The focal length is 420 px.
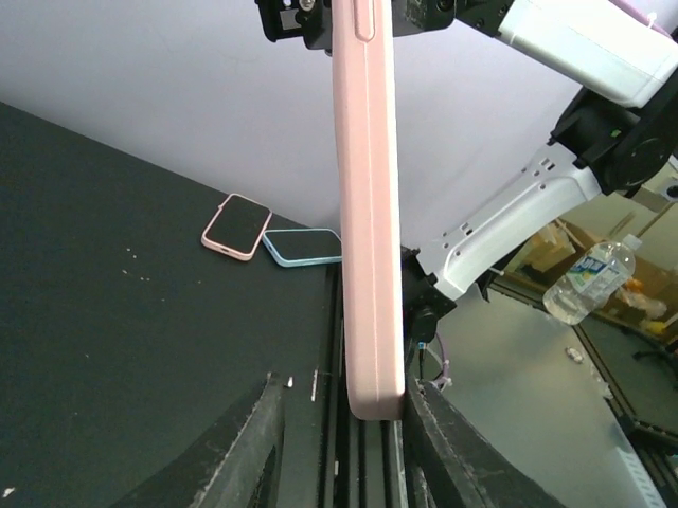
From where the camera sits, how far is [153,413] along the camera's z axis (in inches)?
14.86

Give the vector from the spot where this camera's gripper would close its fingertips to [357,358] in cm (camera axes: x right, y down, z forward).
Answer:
(0.3, -1.3, -1.2)

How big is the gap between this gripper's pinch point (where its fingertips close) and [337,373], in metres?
0.440

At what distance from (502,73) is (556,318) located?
541 millimetres

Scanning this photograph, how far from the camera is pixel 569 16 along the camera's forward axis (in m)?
0.301

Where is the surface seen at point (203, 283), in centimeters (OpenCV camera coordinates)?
(-17.3, 3.4, 52.9)

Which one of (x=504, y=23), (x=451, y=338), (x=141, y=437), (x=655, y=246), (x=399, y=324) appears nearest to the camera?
(x=399, y=324)

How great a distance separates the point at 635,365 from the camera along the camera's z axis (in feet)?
8.625

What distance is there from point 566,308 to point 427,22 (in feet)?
2.842

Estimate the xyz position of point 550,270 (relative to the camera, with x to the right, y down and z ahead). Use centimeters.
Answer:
(140.1, 9.2, 277.0)

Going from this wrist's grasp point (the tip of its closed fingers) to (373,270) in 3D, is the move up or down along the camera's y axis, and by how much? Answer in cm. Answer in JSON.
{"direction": "up", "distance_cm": 3.0}

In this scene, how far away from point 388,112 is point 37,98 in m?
0.837

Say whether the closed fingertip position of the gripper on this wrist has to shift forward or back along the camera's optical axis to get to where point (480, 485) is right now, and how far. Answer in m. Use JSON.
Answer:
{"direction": "back", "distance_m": 0.042}

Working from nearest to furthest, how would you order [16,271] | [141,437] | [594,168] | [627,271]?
[141,437]
[594,168]
[16,271]
[627,271]

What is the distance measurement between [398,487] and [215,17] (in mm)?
675

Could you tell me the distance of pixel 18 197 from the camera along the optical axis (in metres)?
0.500

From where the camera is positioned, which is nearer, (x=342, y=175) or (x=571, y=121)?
(x=342, y=175)

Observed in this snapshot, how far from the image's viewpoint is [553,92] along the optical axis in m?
0.669

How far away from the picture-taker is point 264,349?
49.2 cm

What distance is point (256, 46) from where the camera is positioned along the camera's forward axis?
640 mm

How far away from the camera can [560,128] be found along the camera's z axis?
0.422m

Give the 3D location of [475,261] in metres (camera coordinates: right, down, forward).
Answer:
(0.148, 0.006, 0.458)

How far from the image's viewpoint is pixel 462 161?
74.0cm

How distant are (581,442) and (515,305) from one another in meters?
0.308

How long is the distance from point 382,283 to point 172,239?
1.759 feet

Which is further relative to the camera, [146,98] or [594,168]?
[146,98]

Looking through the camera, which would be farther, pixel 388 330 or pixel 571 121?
pixel 571 121
